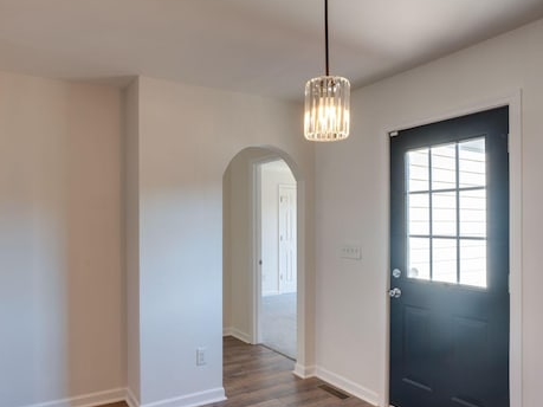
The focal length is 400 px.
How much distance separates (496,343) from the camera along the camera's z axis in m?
2.49

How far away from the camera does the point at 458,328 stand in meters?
2.68

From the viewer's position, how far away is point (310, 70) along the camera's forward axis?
291 cm

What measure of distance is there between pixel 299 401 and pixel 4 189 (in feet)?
8.87

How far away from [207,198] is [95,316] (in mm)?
1258

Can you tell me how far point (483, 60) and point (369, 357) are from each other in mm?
2233

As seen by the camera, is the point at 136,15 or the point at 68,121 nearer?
the point at 136,15

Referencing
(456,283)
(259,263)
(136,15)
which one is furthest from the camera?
(259,263)

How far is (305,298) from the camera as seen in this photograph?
369 cm

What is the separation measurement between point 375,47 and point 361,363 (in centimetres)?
236

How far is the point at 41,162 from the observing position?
2.83 m

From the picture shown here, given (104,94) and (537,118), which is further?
(104,94)

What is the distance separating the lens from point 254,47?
2.52 metres

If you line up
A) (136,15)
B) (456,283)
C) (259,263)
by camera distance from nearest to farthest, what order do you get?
(136,15) < (456,283) < (259,263)

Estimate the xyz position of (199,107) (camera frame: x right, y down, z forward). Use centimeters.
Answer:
(-58, -76, 317)

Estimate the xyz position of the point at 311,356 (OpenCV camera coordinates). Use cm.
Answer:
(36, 139, 371)

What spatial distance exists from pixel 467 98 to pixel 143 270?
7.99 feet

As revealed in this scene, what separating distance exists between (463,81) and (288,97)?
139 centimetres

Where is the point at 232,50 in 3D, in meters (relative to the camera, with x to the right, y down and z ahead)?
(-0.25, -0.96, 2.54)

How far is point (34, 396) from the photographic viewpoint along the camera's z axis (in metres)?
2.78

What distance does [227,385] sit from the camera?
3.48 metres

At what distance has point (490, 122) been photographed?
8.31ft
